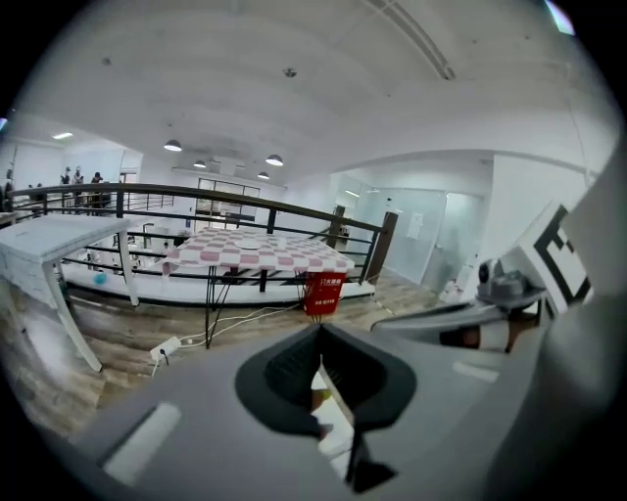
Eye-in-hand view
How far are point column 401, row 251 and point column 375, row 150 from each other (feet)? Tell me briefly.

Best guess: 8.5 ft.

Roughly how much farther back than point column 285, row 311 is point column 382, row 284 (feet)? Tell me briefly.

It's 4.2 ft deeper.

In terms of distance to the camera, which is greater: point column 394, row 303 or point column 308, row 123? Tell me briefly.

Point column 308, row 123 is the farther one.

